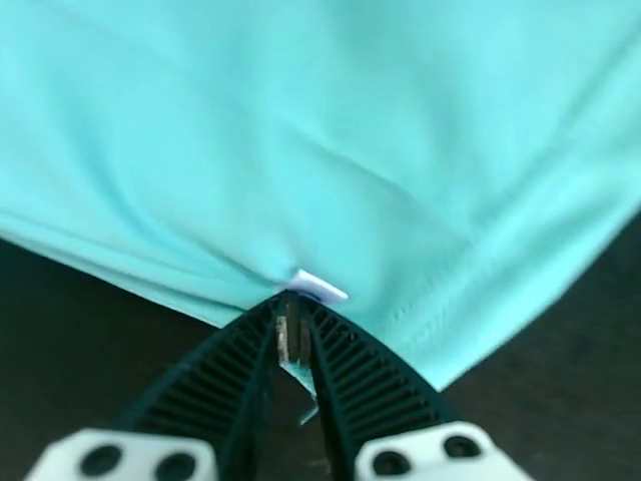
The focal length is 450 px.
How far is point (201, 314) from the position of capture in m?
0.130

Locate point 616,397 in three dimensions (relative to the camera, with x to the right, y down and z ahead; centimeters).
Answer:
(9.1, 5.0, 14.5)

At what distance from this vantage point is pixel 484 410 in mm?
148

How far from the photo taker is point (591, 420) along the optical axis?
149mm

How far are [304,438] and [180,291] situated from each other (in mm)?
66

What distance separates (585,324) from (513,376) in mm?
27

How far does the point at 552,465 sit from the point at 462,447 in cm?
10.4

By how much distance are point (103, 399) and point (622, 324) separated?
0.534ft

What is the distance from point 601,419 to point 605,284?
5.1cm

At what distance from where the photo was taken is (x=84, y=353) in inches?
5.49

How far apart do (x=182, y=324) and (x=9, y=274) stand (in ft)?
0.170

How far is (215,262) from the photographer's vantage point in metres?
0.126

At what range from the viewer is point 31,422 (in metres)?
0.150

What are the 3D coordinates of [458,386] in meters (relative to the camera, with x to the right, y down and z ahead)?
(0.039, 0.046, 0.144)

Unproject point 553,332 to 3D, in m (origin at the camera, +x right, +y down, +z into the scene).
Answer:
(0.066, 0.028, 0.137)

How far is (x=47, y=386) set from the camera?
0.144 m

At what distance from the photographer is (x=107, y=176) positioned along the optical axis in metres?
0.120

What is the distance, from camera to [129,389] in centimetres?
14.4
